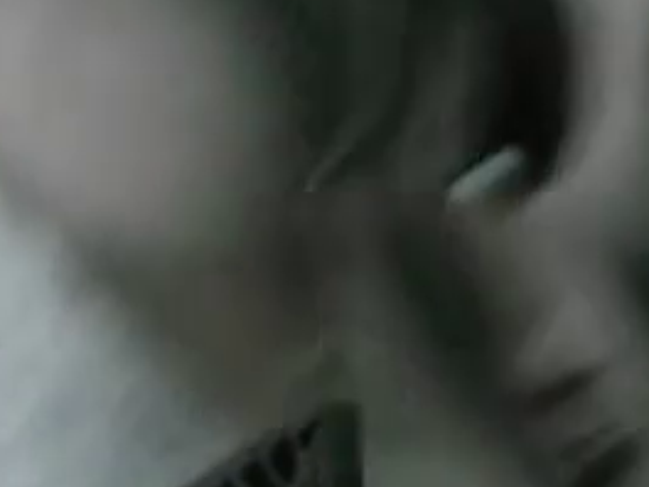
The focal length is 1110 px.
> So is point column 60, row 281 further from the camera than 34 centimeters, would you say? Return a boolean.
false
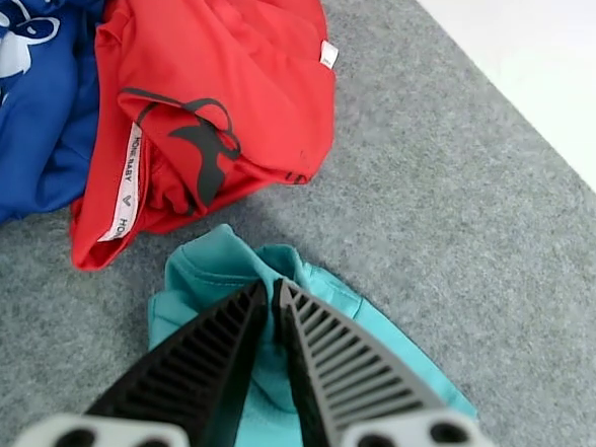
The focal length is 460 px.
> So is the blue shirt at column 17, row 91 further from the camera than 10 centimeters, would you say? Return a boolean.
true
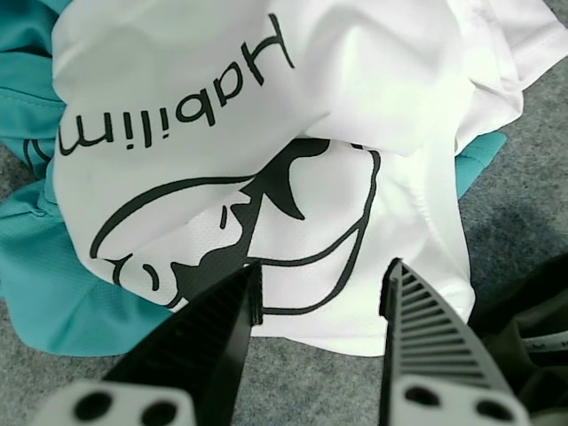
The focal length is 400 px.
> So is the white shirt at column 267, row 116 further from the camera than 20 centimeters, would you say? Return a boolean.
false
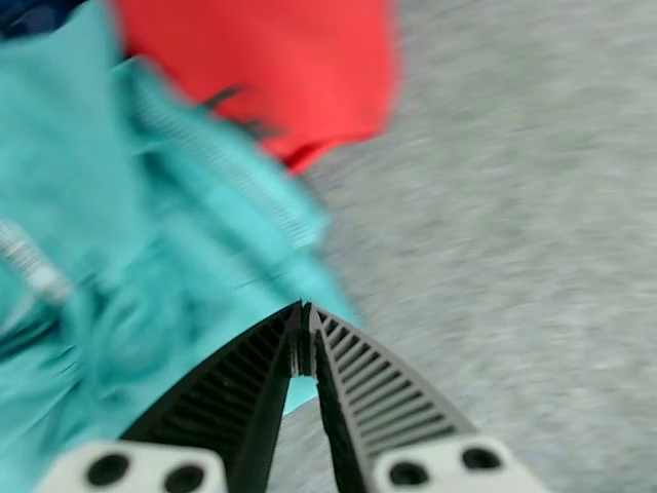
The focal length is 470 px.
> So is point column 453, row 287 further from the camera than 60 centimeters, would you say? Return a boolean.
false
